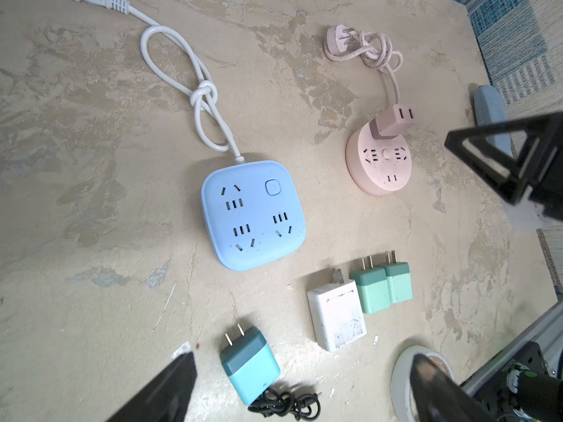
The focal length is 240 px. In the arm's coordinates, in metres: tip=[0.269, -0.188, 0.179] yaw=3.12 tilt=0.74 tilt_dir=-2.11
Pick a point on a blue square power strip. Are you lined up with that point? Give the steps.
Blue square power strip: pixel (252, 215)
Where the gripper would land, going straight down: (233, 282)
Offset right in the picture ≈ 0.012 m
Offset up in the picture ≈ 0.063 m
Picture right, in the arm's axes = (cos(yaw), sin(yaw)) = (cos(3.12), sin(3.12)) = (-1.000, 0.022)
Picture up, in the arm's axes = (-sin(yaw), cos(yaw)) = (-0.022, -1.000)
Move = offset right × picture right + offset up × picture up = 0.012 × (-1.000, 0.022) + 0.063 × (-0.022, -1.000) = (-0.013, -0.063) m
Goal = tip + move = (0.269, -0.188) + (-0.013, -0.063) = (0.256, -0.251) m
Distance to move = √((-0.013)² + (-0.063)²) = 0.064 m
Lined up (within 0.02 m)? 0.064 ≥ 0.02, so no
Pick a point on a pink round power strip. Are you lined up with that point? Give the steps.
Pink round power strip: pixel (384, 175)
Where the gripper would land, going straight down: (233, 282)
Offset right in the picture ≈ 0.195 m
Offset up in the picture ≈ 0.125 m
Picture right, in the arm's axes = (cos(yaw), sin(yaw)) = (cos(3.12), sin(3.12)) = (-1.000, 0.022)
Picture up, in the arm's axes = (-sin(yaw), cos(yaw)) = (-0.022, -1.000)
Move = offset right × picture right + offset up × picture up = 0.195 × (-1.000, 0.022) + 0.125 × (-0.022, -1.000) = (-0.198, -0.121) m
Goal = tip + move = (0.269, -0.188) + (-0.198, -0.121) = (0.071, -0.309) m
Distance to move = √((-0.198)² + (-0.121)²) = 0.232 m
Lined up (within 0.02 m)? 0.232 ≥ 0.02, so no
